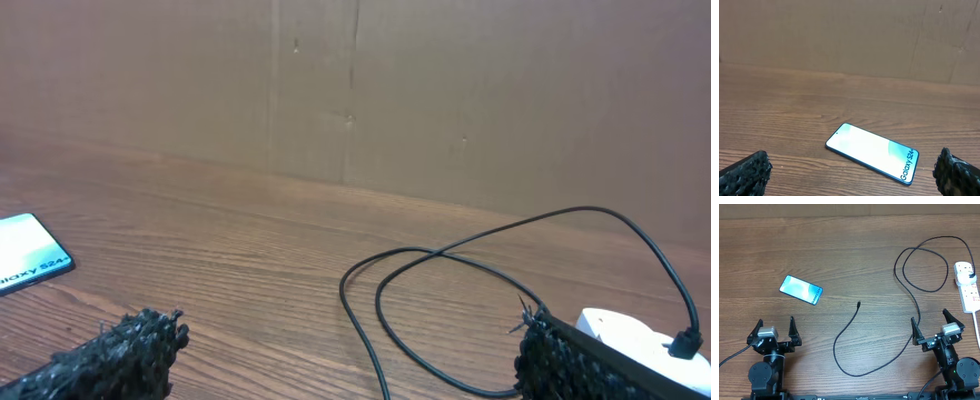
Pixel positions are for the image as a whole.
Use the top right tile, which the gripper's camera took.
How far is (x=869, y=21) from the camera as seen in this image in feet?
1.755

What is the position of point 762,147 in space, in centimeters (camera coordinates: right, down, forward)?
(-15.5, 8.7, 31.7)

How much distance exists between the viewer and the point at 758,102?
44.0cm

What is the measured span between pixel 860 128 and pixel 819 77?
0.277 meters

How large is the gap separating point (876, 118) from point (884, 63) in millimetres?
253

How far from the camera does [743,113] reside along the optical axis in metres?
0.399

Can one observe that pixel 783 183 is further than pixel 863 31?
No

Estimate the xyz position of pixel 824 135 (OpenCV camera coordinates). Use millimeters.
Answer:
(-49, 74, 352)

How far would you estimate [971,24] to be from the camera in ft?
1.703

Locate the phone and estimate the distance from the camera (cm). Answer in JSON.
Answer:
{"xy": [872, 151], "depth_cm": 30.9}

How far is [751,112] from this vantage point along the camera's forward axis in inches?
15.90

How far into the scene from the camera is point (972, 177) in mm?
67

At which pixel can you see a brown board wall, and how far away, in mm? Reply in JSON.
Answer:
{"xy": [855, 33], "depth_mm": 554}

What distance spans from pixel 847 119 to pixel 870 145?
95 millimetres

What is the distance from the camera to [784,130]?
0.359m

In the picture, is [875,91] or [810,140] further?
[875,91]

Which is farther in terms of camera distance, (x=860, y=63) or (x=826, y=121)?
(x=860, y=63)

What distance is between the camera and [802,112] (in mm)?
413

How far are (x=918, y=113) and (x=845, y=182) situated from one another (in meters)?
0.260
